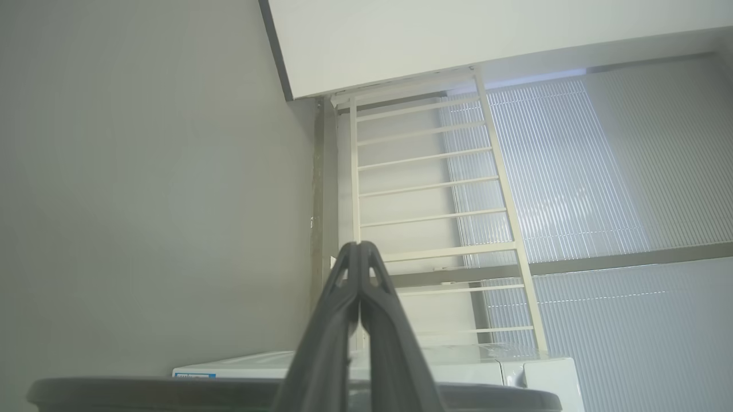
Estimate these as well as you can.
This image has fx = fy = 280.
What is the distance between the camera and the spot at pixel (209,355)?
The camera is 683 millimetres from the spot at pixel (209,355).
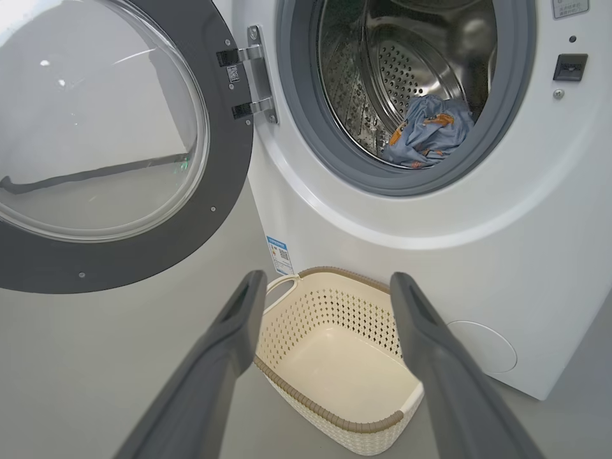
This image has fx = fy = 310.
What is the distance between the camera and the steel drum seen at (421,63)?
The camera is 610 millimetres from the steel drum seen at (421,63).
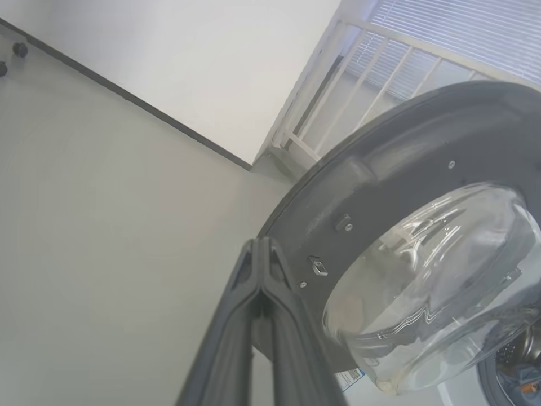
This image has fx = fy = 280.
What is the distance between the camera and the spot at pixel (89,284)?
The camera is 623 millimetres from the spot at pixel (89,284).
